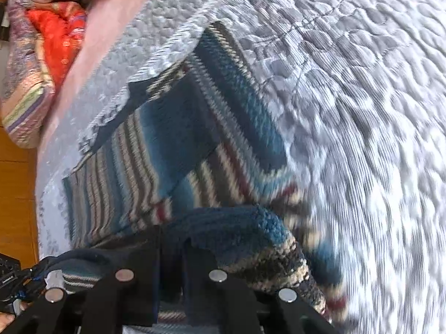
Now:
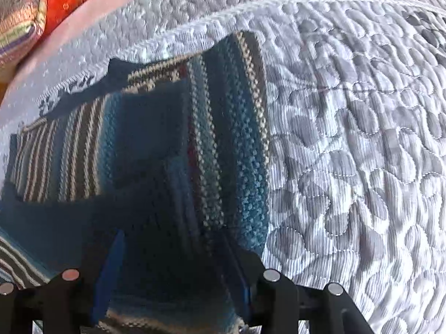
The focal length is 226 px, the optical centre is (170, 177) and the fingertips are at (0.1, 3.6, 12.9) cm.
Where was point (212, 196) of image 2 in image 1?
[243, 148]
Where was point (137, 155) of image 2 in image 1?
[179, 138]
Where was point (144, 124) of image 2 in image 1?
[174, 114]
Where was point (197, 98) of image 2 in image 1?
[202, 80]
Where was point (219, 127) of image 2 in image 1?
[224, 90]
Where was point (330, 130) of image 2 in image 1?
[299, 60]
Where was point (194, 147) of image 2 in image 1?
[213, 112]
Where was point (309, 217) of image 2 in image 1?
[309, 121]
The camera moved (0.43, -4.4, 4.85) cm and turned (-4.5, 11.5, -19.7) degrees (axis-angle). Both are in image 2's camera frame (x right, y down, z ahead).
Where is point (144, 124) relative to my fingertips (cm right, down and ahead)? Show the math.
Same point in image 1: (174, 114)
Lens distortion: small
Corrected for the turn = (174, 114) rotated by (4.5, -11.5, 19.7) degrees = (154, 92)
Parallax in y = 92 - 124 = -32 px
Pixels from centre = 92 - 177 = -85 px
Depth = (focal length * move down - pixels from centre * move ahead) / parallax = (226 * (-4.4) - (-85) * 4.85) / (-32) = (-994.4 - (-412.25)) / (-32) = -582.15 / (-32) = 18.2 cm
Right of the camera ≈ -2.2 cm
Down from the camera ≈ -4.4 cm
Offset = (right, down, depth) - fingertips = (-2.2, -4.4, 18.2) - (0.1, 3.6, 12.9) = (-2.3, -8.0, 5.3) cm
Between the fingers? no
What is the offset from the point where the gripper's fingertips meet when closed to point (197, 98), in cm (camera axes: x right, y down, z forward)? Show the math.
Same point in image 1: (202, 80)
Lens distortion: too large to triangulate
Estimated depth ≈ 14.7 cm
Right of the camera ≈ 1.8 cm
Down from the camera ≈ -5.4 cm
Offset = (right, down, depth) - fingertips = (1.8, -5.4, 14.7) - (0.1, 3.6, 12.9) = (1.7, -9.0, 1.8) cm
Between the fingers? no
